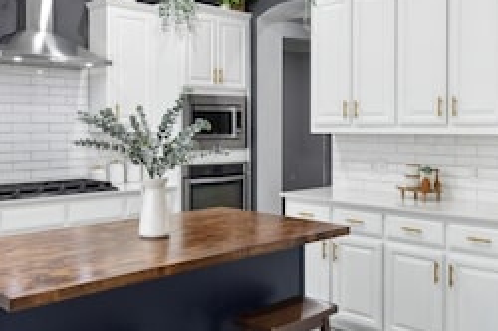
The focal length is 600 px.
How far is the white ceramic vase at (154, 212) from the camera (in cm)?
252.5
